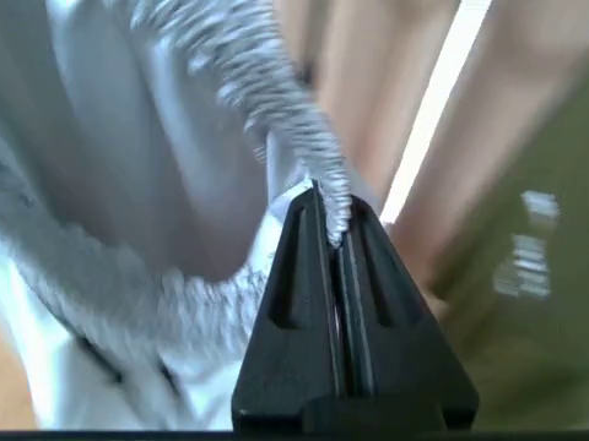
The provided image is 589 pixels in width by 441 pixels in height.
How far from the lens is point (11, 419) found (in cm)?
98.1

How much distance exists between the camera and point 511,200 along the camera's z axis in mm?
495

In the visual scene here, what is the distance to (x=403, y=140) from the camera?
0.822m

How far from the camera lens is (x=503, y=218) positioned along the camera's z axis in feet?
1.653

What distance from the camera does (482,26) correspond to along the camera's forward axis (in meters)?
0.609

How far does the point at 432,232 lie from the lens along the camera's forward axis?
88.9cm

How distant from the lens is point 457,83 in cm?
68.6

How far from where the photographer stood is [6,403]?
101.0cm

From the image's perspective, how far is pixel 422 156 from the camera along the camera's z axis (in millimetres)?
808
